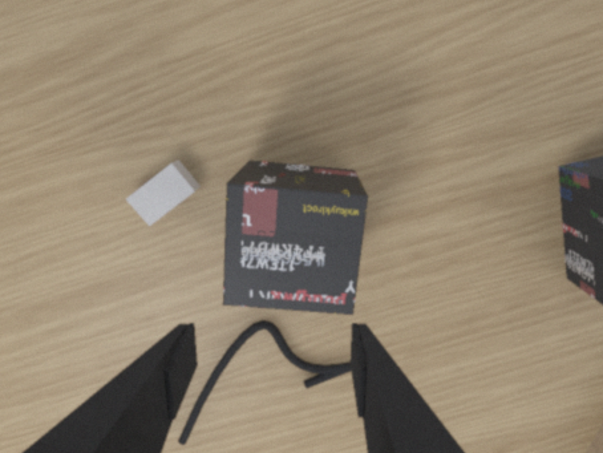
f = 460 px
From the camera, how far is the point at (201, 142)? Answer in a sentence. The depth of the point at (201, 142) is 27.7 centimetres.
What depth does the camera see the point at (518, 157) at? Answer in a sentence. In this image, the depth of the point at (518, 157) is roughly 27.3 centimetres.
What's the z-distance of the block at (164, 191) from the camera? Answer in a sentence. The camera sees the block at (164, 191) at a depth of 27.1 centimetres.
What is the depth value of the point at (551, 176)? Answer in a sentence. The depth of the point at (551, 176) is 27.6 centimetres.
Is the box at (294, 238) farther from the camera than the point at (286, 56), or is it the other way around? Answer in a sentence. Measured from the camera, the farther of the box at (294, 238) and the point at (286, 56) is the point at (286, 56).
